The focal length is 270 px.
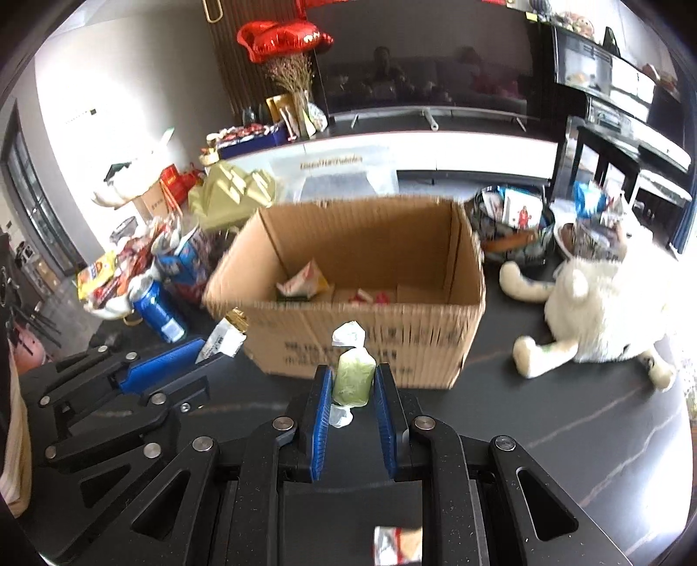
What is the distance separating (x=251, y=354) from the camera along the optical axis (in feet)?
0.930

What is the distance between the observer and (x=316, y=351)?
0.802ft

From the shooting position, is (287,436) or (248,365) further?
(248,365)

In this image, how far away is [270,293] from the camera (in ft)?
1.118

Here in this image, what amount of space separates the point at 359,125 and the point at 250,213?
3.750ft

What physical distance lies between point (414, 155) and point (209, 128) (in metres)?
2.744

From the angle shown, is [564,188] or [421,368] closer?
[421,368]

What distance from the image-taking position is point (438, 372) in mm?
244

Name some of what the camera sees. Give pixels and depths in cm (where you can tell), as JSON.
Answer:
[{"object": "green wrapped sweet", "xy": [353, 377], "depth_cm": 11.7}, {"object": "dark table", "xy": [588, 440]}]

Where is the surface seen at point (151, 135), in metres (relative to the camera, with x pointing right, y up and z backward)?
(-1.910, 1.565, -1.637)

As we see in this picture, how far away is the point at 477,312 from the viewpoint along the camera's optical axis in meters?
0.167

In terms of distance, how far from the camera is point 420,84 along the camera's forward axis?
106.2 centimetres

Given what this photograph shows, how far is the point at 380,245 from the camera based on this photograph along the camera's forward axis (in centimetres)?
31.9

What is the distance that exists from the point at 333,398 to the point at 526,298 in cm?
33.5

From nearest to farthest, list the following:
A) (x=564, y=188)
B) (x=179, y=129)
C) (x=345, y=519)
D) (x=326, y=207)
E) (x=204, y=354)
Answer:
(x=204, y=354)
(x=345, y=519)
(x=326, y=207)
(x=564, y=188)
(x=179, y=129)

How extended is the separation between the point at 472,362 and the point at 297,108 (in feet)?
4.890

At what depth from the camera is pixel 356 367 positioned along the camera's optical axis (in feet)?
0.388

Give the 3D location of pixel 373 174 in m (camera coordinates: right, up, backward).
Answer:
(0.032, 0.195, -0.384)
